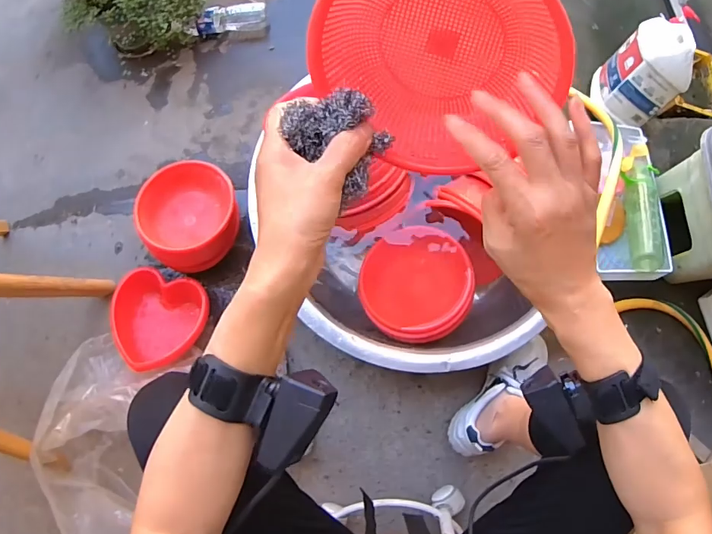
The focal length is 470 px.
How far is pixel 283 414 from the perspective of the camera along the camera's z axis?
0.933ft

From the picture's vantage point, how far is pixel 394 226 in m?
0.709

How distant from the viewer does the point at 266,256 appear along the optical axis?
11.23 inches

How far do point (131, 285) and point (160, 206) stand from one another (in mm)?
147

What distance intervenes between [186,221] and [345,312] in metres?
0.329

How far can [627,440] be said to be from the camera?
0.277m

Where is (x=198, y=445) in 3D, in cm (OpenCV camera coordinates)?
(-10.3, 11.6, 27.7)

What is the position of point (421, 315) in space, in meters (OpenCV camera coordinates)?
(0.114, 0.086, 0.814)

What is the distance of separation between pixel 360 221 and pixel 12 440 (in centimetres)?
88.3

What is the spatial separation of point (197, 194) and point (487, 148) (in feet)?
2.035

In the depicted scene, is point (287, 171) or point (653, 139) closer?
point (287, 171)

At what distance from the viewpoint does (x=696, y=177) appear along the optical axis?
25.73 inches

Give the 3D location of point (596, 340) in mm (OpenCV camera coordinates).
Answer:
(163, 50, 285)

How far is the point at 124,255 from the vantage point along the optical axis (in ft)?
2.741

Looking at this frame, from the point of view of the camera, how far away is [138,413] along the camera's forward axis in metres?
0.350

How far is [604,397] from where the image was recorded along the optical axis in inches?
11.13

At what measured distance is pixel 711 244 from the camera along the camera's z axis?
65.0 cm

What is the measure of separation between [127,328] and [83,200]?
31.3 cm

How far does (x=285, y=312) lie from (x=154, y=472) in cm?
14.6
